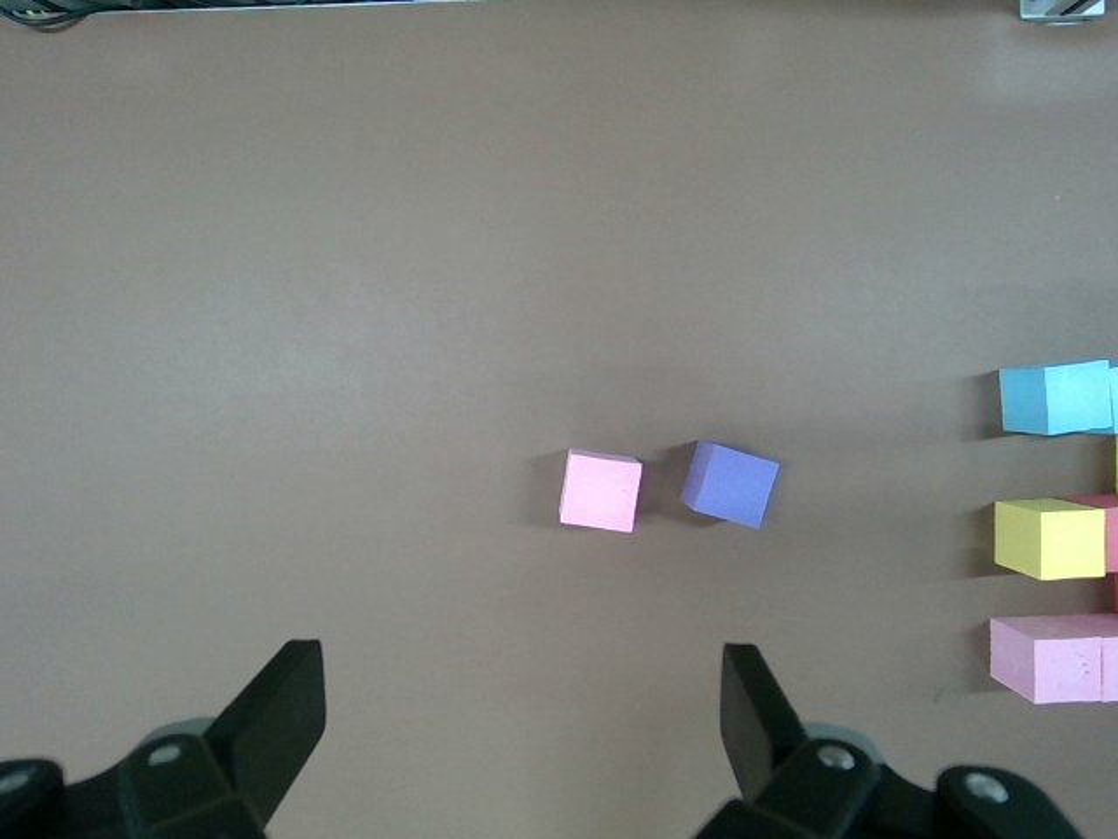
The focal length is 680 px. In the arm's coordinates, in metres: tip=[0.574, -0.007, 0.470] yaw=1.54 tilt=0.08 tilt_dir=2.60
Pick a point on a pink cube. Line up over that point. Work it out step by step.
Pink cube: at (603, 481)
Where the gripper would land: (534, 486)
Error right in the image ≈ 0.060 m
Error up in the image ≈ 0.008 m
Image right, in the arm's axes = (cos(yaw), sin(yaw)) = (cos(1.54), sin(1.54)) = (0.031, 1.000)
Image up, in the arm's axes = (-sin(yaw), cos(yaw)) = (-1.000, 0.031)
Move = error right · image right + error up · image up = 0.060 · (0.031, 1.000) + 0.008 · (-1.000, 0.031) = (-0.006, 0.060) m
New position = tip + move = (0.574, -0.007) + (-0.006, 0.060) = (0.568, 0.053) m
Distance to move = √((-0.006)² + 0.060²) = 0.060 m
Lined up already (within 0.02 m)? 0.060 ≥ 0.02, so no
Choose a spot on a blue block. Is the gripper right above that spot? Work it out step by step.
Blue block: at (727, 485)
Where the gripper would land: (534, 486)
Error right in the image ≈ 0.168 m
Error up in the image ≈ 0.002 m
Image right, in the arm's axes = (cos(yaw), sin(yaw)) = (cos(1.54), sin(1.54)) = (0.031, 1.000)
Image up, in the arm's axes = (-sin(yaw), cos(yaw)) = (-1.000, 0.031)
Move = error right · image right + error up · image up = 0.168 · (0.031, 1.000) + 0.002 · (-1.000, 0.031) = (0.003, 0.168) m
New position = tip + move = (0.574, -0.007) + (0.003, 0.168) = (0.577, 0.161) m
Distance to move = √(0.003² + 0.168²) = 0.168 m
Lined up (within 0.02 m)? 0.168 ≥ 0.02, so no
